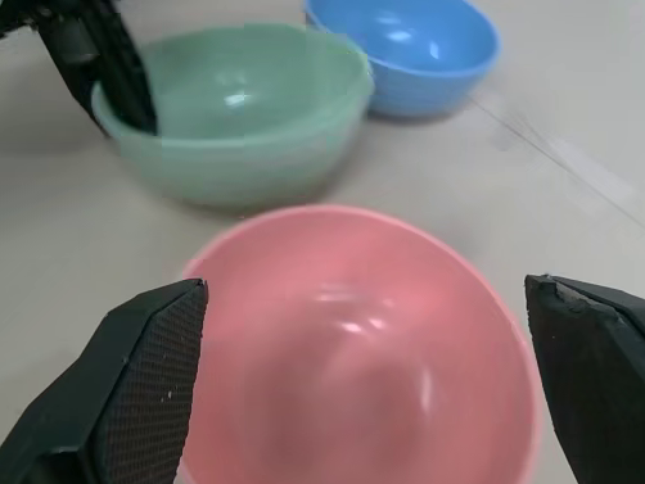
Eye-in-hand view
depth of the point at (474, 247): 29.2 centimeters
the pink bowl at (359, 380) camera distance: 22.3 centimeters
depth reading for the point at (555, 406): 8.8 centimeters
